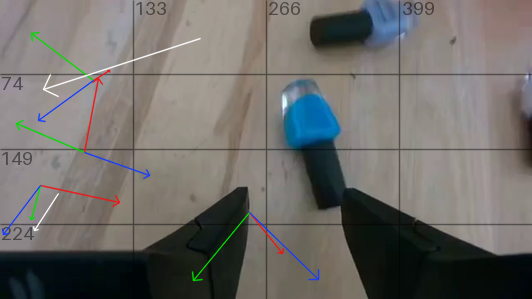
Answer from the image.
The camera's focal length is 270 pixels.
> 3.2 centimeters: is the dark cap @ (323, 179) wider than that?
No
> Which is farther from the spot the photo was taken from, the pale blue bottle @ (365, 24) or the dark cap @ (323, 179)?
The pale blue bottle
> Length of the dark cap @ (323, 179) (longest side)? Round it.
3 centimeters
